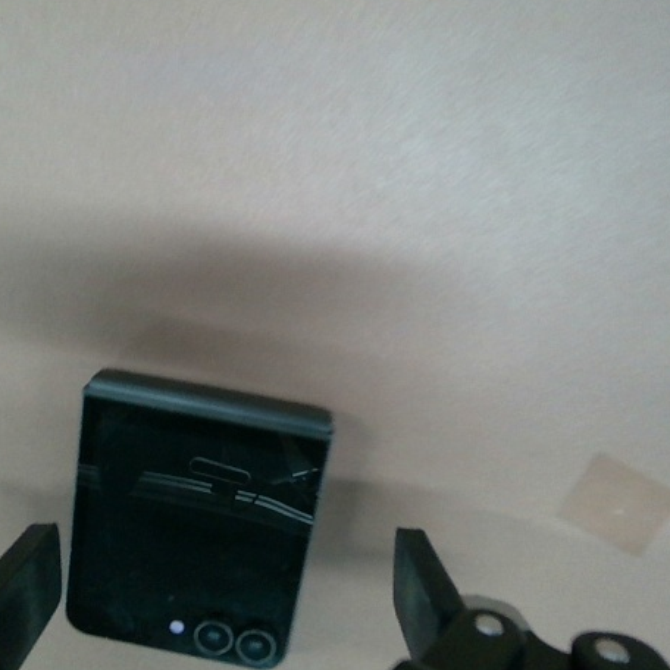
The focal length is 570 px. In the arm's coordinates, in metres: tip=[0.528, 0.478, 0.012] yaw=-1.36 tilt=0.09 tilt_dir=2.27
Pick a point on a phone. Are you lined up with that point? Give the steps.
Phone: at (199, 478)
Going straight down, the gripper lands at: (232, 538)
Error right in the image ≈ -0.009 m
Error up in the image ≈ 0.018 m
Image right, in the arm's axes = (cos(yaw), sin(yaw)) = (cos(-1.36), sin(-1.36)) = (0.209, -0.978)
Image up, in the arm's axes = (-sin(yaw), cos(yaw)) = (0.978, 0.209)
Move = error right · image right + error up · image up = -0.009 · (0.209, -0.978) + 0.018 · (0.978, 0.209) = (0.016, 0.013) m
Goal = tip + move = (0.528, 0.478) + (0.016, 0.013) = (0.544, 0.491) m
Distance to move = √(0.016² + 0.013²) = 0.021 m
Lined up (within 0.02 m)? 0.021 ≥ 0.02, so no
